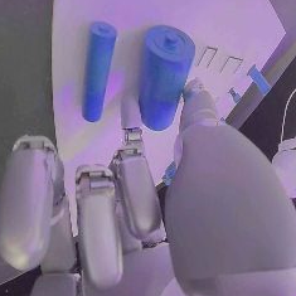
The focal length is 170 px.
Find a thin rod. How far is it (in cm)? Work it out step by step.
Position in the image: (98, 70)
Opposite edges: (92, 121), (104, 24)
Size in pixels = √((104 - 92)² + (121 - 24)²) = 98 px
True size ≈ 4.9 cm
Distance = focal length · true size / size in pixels = 170 · 4.9 / 98 = 8.5 cm
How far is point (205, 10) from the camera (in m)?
0.113
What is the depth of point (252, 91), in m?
0.423
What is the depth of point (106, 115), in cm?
12.8
